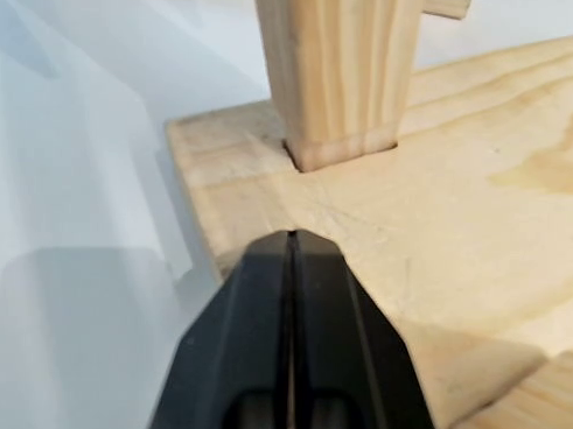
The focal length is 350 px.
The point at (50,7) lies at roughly 18 cm from the camera.
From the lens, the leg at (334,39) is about 9 cm away.
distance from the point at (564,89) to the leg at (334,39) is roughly 12 cm
